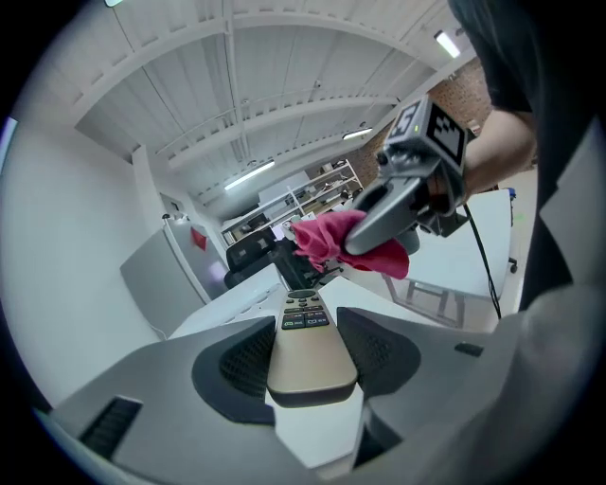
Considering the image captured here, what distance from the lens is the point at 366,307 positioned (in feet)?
1.417

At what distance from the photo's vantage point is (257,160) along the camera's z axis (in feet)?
10.134

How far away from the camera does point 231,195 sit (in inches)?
132.82

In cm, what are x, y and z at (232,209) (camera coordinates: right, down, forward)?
(-204.8, -85.6, 372.9)

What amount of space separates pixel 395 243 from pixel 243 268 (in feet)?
3.128

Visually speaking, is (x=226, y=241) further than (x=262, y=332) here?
Yes

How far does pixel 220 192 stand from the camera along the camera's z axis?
10.008ft

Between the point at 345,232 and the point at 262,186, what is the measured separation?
12.833 feet

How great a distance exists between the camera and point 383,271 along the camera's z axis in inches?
5.50

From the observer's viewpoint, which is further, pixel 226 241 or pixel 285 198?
pixel 285 198

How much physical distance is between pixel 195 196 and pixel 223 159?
1204 millimetres

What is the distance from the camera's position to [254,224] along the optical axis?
3.815 meters

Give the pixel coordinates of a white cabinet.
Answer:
(171,276)

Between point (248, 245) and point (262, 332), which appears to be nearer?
point (262, 332)

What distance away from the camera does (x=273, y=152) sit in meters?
3.115

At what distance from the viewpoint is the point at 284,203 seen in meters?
3.959

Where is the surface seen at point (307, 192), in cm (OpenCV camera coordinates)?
(6.1, -129.2, 377.3)

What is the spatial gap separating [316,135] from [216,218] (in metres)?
3.522
